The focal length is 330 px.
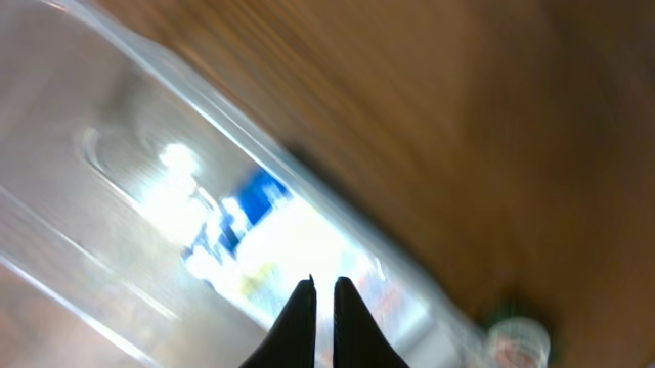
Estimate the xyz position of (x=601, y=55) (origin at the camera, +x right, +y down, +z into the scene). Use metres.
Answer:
(0.198, -0.091, 0.235)

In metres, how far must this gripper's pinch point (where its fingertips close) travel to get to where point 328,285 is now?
0.19

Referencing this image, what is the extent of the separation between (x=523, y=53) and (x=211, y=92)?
228mm

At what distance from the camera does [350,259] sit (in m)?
0.28

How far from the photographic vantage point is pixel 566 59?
0.24 meters

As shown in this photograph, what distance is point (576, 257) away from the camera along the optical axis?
27.4cm

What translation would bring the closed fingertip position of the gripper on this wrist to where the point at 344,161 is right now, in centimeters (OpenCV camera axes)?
(1.5, -5.1, 16.1)

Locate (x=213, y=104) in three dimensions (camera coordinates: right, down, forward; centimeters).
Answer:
(-8.3, -5.8, 24.7)

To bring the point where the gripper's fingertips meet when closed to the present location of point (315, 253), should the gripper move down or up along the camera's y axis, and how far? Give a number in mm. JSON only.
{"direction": "down", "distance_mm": 23}

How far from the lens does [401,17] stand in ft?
0.76

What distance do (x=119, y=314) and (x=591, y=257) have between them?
16.04 inches

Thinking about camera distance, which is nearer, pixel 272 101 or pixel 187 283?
pixel 272 101

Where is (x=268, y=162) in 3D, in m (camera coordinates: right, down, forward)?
(-0.043, -0.016, 0.257)

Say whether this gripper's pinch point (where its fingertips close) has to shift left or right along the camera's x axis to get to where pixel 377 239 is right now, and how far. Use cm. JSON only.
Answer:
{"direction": "right", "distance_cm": 4.3}

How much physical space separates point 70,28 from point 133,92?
0.197 feet

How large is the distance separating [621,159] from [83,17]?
0.41m

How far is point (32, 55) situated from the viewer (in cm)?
24.1

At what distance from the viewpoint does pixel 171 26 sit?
0.769 ft

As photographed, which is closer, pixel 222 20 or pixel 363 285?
pixel 222 20

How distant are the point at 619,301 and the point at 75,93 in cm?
47.3

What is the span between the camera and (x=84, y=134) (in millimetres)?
253

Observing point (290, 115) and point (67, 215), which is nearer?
point (290, 115)

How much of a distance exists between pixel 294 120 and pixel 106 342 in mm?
265

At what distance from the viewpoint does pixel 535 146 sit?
0.25 m

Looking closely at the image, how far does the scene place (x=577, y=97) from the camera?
0.24m
